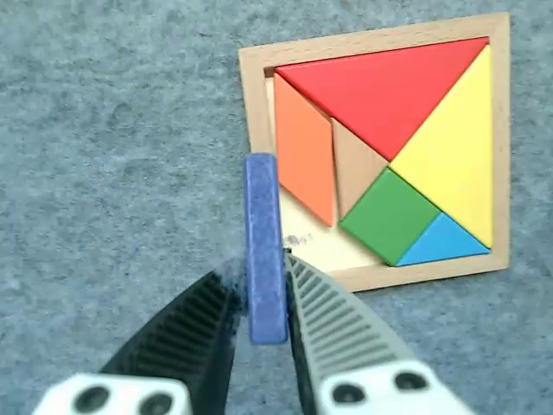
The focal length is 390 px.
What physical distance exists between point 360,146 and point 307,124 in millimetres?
27

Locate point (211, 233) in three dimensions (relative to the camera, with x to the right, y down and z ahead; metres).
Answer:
(-0.032, 0.013, 0.192)

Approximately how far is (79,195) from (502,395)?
245 millimetres

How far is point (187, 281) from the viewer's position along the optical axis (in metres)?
0.196

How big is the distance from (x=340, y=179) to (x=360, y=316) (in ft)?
0.304

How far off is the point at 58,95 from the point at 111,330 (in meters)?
0.115

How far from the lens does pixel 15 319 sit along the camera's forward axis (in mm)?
194

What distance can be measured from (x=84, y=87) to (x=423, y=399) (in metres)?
0.178

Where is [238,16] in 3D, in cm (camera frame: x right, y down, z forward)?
(-1.7, -8.5, 17.5)

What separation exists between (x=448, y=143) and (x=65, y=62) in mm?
177

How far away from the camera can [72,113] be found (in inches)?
7.02

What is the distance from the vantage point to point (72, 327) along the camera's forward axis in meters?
0.197

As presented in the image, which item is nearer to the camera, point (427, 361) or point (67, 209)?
point (67, 209)

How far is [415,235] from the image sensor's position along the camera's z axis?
0.615 feet

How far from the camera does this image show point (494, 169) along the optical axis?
0.183 meters

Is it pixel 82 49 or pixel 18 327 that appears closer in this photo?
pixel 82 49

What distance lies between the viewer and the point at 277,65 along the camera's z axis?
0.561ft

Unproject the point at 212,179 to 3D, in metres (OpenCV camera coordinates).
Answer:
(-0.030, -0.014, 0.187)

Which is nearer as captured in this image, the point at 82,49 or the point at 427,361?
the point at 82,49

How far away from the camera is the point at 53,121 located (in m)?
0.179

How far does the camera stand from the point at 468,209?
18.6 centimetres
